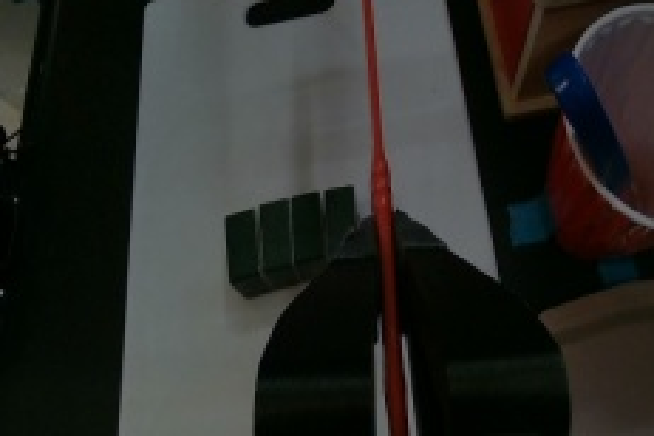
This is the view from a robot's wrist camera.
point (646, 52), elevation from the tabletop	0.084 meters.
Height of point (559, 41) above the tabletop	0.066 meters.
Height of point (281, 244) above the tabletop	0.037 meters.
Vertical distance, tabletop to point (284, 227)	0.037 meters.
